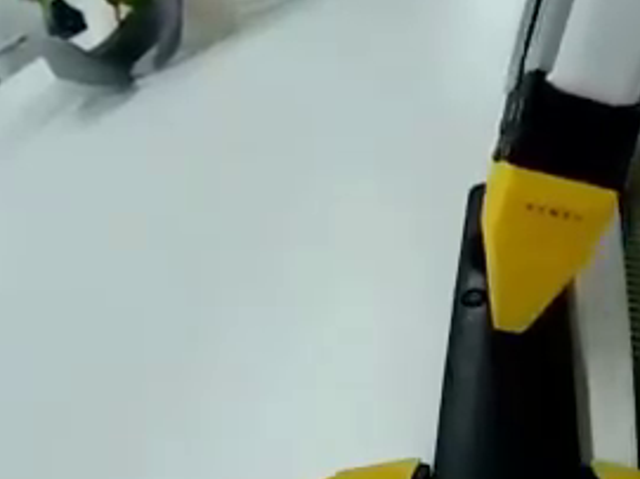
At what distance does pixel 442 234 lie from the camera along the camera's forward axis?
19.9 cm

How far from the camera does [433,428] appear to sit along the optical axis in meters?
0.136

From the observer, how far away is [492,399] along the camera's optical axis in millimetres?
117

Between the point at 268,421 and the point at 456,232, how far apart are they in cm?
10.5

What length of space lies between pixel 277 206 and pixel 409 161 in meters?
0.070

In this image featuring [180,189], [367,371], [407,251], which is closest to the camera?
[367,371]

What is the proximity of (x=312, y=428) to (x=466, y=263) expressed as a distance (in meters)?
0.072

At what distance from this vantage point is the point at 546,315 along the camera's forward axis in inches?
5.17

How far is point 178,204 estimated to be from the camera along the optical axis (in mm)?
273

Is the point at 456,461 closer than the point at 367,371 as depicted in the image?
Yes

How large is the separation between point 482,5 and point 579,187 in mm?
427

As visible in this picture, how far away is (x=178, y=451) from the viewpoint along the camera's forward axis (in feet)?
0.507

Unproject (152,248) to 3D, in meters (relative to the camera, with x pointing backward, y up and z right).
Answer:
(-0.247, -0.006, -0.088)

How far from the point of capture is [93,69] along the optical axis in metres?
0.435

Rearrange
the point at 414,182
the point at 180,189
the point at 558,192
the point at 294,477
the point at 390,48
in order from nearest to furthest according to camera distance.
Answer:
the point at 558,192 < the point at 294,477 < the point at 414,182 < the point at 180,189 < the point at 390,48

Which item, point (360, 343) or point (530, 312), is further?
point (360, 343)

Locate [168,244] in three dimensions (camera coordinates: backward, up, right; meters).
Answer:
(-0.246, -0.003, -0.078)

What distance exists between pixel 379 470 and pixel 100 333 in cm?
15.7

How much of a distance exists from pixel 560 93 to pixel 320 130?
0.702 feet

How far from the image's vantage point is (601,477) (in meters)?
0.082

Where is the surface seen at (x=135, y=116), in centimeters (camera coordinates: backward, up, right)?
(-40.3, 9.7, -16.6)

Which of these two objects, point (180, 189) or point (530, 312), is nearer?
point (530, 312)

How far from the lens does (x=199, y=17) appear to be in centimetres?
55.0
